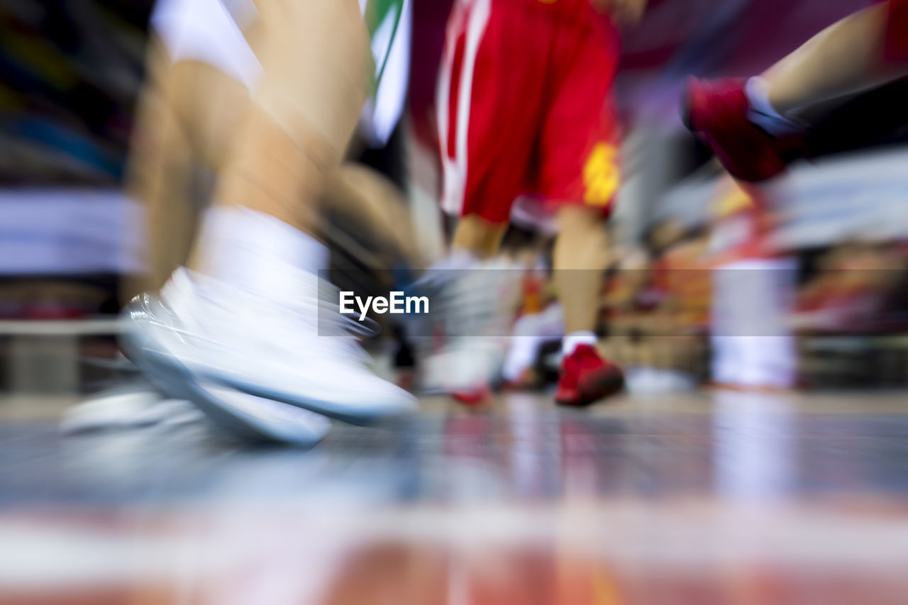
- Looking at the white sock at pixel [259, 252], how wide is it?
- 85mm
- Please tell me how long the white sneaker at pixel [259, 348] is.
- 320mm
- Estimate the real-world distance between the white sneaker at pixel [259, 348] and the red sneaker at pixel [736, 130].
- 1004mm
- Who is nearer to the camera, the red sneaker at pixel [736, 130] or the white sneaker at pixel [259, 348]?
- the white sneaker
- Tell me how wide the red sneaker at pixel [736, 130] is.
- 114mm
